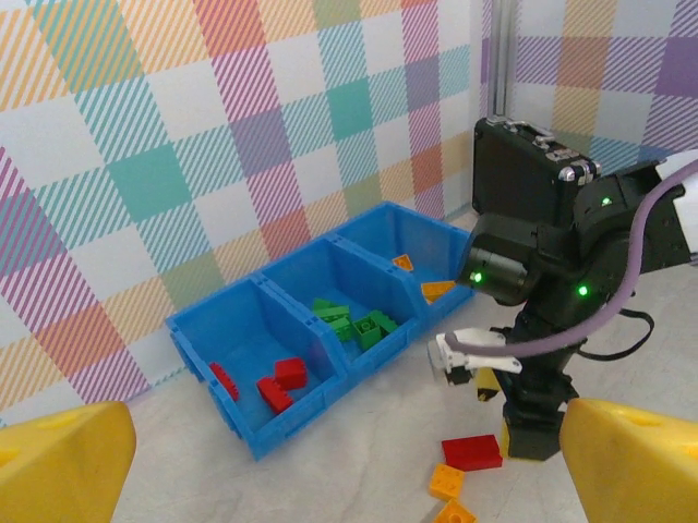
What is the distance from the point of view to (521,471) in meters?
0.49

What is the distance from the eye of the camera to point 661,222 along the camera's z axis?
29.1 cm

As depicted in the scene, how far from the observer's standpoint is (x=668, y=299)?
26.34 inches

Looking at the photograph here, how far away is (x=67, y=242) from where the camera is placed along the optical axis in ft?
1.80

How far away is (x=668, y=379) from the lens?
21.76 inches

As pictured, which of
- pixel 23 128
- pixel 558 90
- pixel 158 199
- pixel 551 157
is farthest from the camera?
pixel 558 90

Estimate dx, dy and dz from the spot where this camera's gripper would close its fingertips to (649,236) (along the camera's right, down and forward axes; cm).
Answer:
(21.4, -5.4, 20.5)

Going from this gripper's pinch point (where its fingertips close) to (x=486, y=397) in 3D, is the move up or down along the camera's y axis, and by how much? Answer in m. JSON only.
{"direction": "down", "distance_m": 0.122}

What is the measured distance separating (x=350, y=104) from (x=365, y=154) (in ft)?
0.32

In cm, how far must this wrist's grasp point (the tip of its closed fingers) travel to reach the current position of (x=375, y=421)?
51.0

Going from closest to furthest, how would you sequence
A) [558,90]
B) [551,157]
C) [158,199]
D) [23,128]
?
[23,128] < [158,199] < [551,157] < [558,90]

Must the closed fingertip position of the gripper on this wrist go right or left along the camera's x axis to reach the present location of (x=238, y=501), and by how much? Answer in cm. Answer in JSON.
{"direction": "left", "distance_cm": 12.6}

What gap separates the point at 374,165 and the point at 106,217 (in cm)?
46.7

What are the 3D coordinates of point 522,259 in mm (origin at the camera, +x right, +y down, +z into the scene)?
(149, -3, 354)

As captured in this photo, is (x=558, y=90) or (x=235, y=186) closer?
(x=235, y=186)

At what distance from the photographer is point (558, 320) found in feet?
1.19

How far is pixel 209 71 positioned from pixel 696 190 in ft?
1.81

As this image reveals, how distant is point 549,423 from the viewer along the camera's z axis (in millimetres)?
377

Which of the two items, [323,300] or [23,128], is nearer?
[23,128]

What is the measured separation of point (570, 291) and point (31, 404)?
696 mm

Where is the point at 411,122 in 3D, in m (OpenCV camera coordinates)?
(0.134, -0.274, 0.832)

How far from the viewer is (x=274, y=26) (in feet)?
1.98

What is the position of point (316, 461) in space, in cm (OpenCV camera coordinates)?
(-3.3, 24.9, 53.5)

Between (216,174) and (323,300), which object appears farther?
(323,300)

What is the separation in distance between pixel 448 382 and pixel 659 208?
219 millimetres

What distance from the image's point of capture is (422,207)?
0.94 m

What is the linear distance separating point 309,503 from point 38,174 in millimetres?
502
